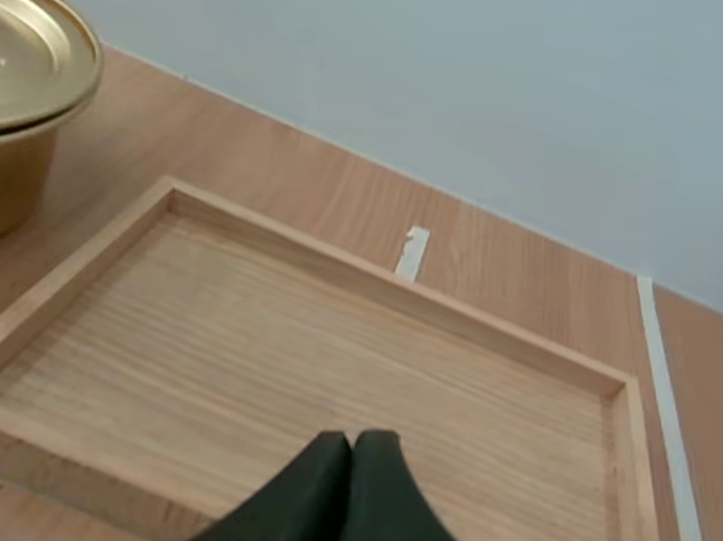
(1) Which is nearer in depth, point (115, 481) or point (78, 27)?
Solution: Point (115, 481)
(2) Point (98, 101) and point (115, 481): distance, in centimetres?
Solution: 27.9 cm
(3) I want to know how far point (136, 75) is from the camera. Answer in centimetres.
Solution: 46.7 cm
